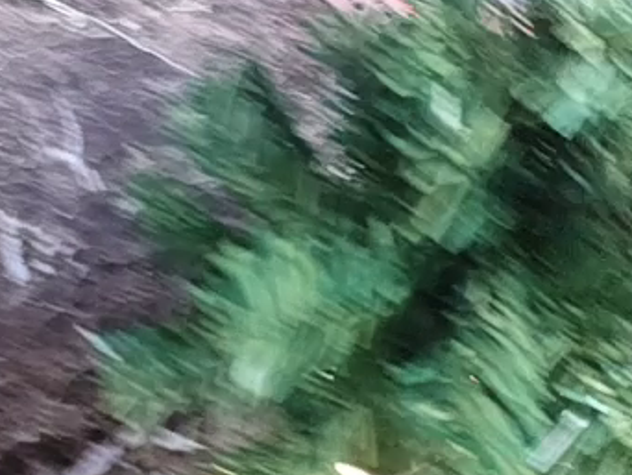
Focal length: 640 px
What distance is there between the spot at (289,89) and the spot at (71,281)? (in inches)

Around 9.6 inches

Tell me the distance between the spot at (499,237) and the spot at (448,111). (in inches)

Around 1.6 inches

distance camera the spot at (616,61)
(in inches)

Around 6.0 inches

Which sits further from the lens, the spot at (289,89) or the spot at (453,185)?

The spot at (289,89)

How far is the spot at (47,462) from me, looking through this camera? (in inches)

Around 9.3 inches

